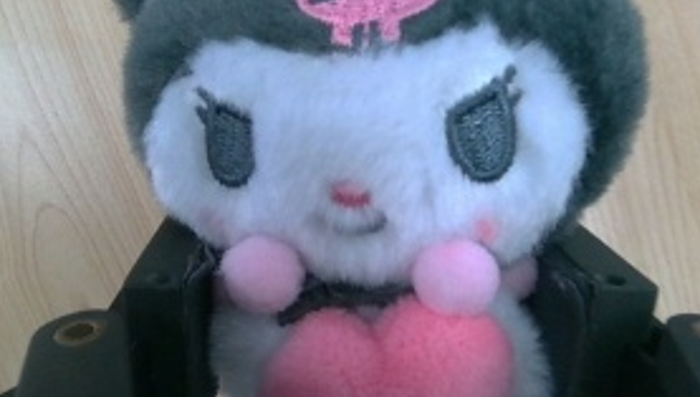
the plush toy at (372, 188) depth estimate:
7.1 cm
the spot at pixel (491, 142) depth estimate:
7.1 cm
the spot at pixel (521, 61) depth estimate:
6.9 cm
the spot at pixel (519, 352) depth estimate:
8.0 cm
